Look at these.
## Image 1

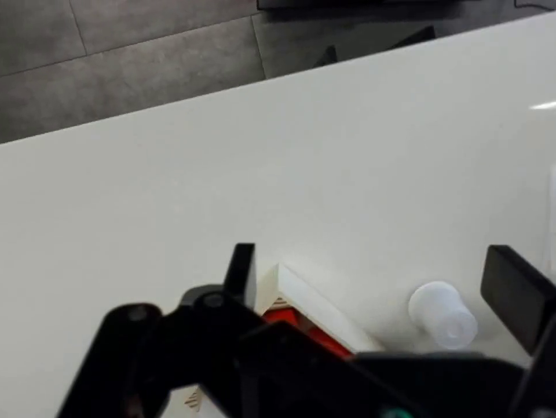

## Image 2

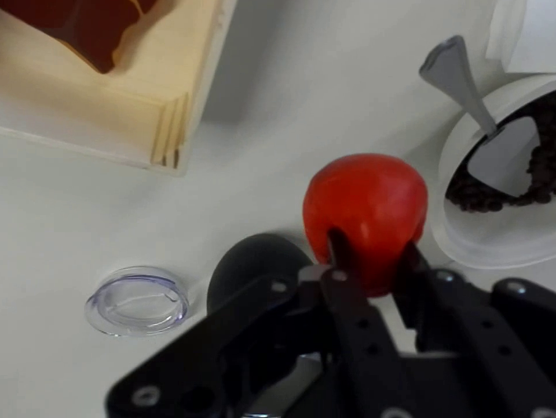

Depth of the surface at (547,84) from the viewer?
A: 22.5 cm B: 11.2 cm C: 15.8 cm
A
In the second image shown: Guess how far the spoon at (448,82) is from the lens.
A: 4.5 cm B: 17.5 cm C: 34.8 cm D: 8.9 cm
B
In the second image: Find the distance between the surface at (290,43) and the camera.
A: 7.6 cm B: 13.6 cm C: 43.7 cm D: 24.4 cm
D
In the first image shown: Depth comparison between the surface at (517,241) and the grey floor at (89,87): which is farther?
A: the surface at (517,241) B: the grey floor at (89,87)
B
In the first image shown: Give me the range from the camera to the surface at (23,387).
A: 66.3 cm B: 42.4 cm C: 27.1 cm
B
